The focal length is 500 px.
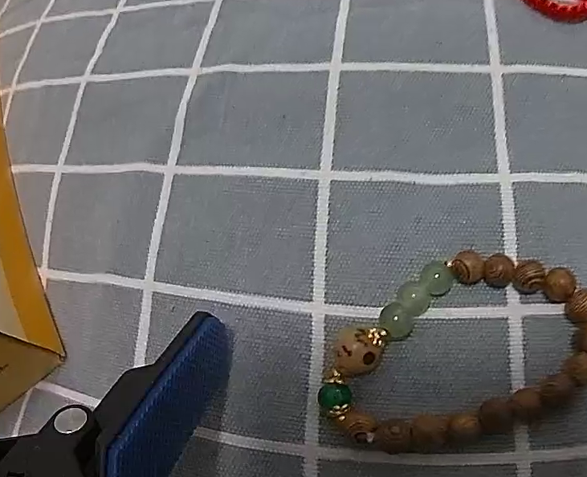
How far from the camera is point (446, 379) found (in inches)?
4.33

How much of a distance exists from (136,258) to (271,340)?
48mm

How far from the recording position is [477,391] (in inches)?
4.20

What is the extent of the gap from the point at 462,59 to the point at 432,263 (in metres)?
0.066

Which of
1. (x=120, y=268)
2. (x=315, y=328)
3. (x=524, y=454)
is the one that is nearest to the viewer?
(x=524, y=454)

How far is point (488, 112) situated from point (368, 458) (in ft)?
0.327

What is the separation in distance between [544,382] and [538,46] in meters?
0.103

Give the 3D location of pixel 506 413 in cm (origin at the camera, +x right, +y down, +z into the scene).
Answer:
(4.6, 4.1, 10.0)

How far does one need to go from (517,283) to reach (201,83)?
4.58 inches

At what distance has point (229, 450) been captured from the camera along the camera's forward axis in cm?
11.5

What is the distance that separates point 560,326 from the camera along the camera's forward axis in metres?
0.106

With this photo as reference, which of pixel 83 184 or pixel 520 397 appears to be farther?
pixel 83 184

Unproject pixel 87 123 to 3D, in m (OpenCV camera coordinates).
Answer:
(-0.077, -0.039, 0.166)

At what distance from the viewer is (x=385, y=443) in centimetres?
10.5

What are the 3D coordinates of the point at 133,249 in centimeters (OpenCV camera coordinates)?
(-4.8, 0.4, 14.3)

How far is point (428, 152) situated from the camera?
13.1 centimetres

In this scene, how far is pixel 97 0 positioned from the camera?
7.68 inches

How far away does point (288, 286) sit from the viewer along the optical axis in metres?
0.128

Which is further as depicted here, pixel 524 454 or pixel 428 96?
pixel 428 96

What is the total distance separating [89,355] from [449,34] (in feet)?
0.490

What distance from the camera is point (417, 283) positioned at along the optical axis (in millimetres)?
119

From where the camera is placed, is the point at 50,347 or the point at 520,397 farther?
the point at 50,347

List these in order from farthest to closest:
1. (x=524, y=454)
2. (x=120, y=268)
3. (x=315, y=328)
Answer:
(x=120, y=268) > (x=315, y=328) > (x=524, y=454)
